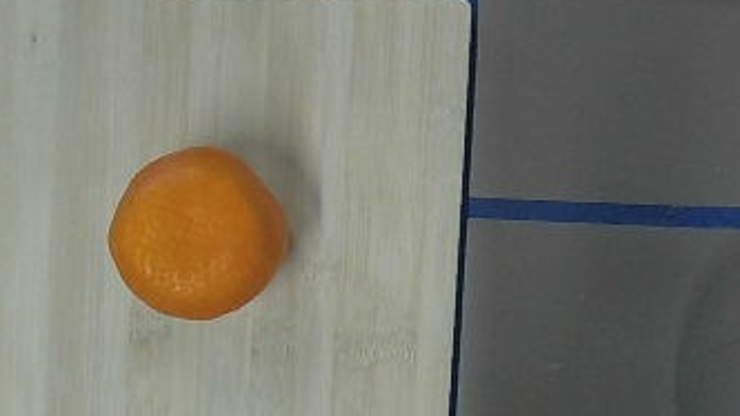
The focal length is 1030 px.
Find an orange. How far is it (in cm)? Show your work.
Position in the image: (196, 234)
Opposite edges: (136, 174), (257, 295)
Size in the image = √((257 - 136)² + (295 - 174)²) = 171 px
True size ≈ 7.0 cm
Depth = focal length · true size / size in the image = 1030 · 7.0 / 171 = 42.2 cm
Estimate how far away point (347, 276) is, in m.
0.483
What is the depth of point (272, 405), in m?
0.487
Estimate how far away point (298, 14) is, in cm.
47.5
